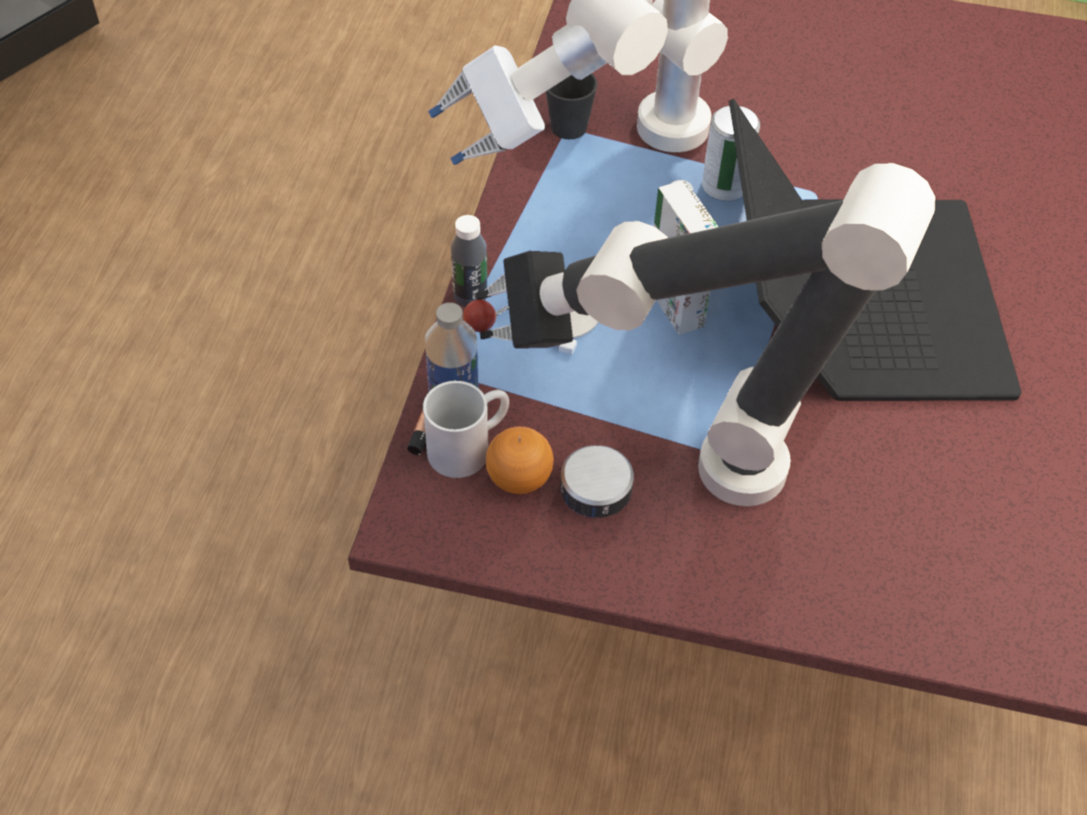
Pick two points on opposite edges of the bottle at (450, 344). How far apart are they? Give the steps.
True size ≈ 9.7 cm
Edge pixels: (448, 302), (453, 380)
Apparent size = √((453 - 448)² + (380 - 302)²) = 78 px
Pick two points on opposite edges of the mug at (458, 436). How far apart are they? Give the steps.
True size ≈ 11.3 cm
Edge pixels: (449, 476), (471, 384)
Apparent size = √((471 - 449)² + (476 - 384)²) = 95 px
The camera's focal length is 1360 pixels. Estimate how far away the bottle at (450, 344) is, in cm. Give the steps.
Distance = focal length × true size / apparent size = 1360 × 9.7 / 78 = 169.1 cm
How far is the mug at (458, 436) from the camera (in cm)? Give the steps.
Distance = focal length × true size / apparent size = 1360 × 11.3 / 95 = 161.8 cm
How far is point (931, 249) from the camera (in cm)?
183.9
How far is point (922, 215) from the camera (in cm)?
123.5
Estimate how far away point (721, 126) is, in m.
1.818
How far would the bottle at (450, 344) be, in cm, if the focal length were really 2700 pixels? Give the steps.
Distance = focal length × true size / apparent size = 2700 × 9.7 / 78 = 335.8 cm
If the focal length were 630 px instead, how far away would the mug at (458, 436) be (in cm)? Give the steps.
Distance = focal length × true size / apparent size = 630 × 11.3 / 95 = 74.9 cm
